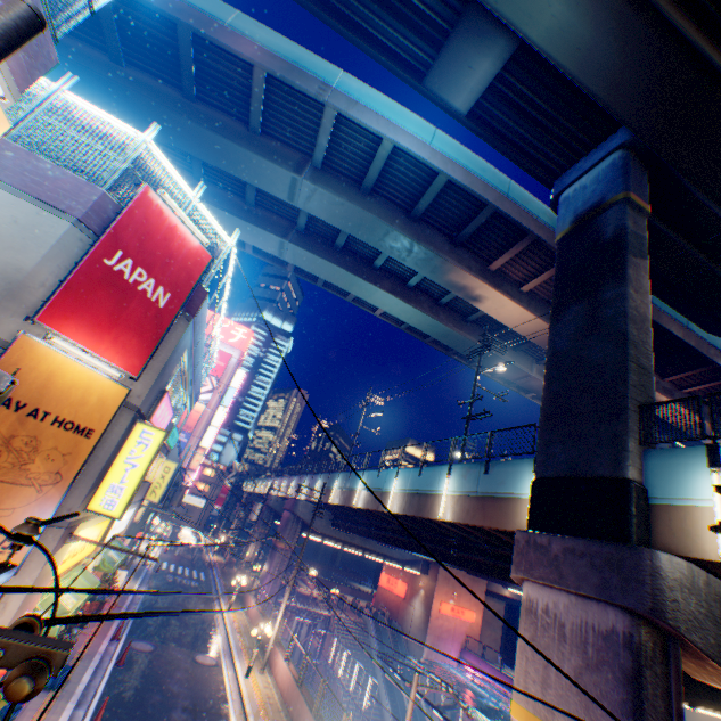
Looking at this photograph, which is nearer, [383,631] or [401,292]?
[401,292]

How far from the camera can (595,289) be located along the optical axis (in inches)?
515

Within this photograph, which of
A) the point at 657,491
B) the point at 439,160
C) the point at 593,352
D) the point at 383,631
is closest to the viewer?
the point at 657,491

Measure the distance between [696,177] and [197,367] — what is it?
22.8m

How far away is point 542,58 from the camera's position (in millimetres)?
14435

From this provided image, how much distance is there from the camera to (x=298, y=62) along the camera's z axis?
17.3 m

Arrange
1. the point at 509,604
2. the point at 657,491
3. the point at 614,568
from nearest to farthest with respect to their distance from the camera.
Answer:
the point at 614,568
the point at 657,491
the point at 509,604

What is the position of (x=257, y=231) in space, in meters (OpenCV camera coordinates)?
(-6.81, -8.56, 24.27)

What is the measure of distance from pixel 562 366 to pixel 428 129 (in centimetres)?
1398

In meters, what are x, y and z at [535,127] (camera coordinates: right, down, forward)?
(8.01, -10.65, 16.65)

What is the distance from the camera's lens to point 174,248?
10.2 meters

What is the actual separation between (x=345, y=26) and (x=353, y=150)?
4.81m

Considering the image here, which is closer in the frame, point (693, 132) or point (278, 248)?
point (693, 132)

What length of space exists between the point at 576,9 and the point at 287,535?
39069 millimetres

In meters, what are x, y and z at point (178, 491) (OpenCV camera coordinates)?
(-13.41, 9.65, 26.81)

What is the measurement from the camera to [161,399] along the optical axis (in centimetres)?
1180

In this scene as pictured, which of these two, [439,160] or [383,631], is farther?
[383,631]

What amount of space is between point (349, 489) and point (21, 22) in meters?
27.4

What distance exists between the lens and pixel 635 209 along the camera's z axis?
14.0m

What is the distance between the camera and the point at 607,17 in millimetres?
11762

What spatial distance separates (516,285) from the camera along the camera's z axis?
923 inches

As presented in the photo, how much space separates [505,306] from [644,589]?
17.9 meters

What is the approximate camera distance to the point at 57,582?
2146mm
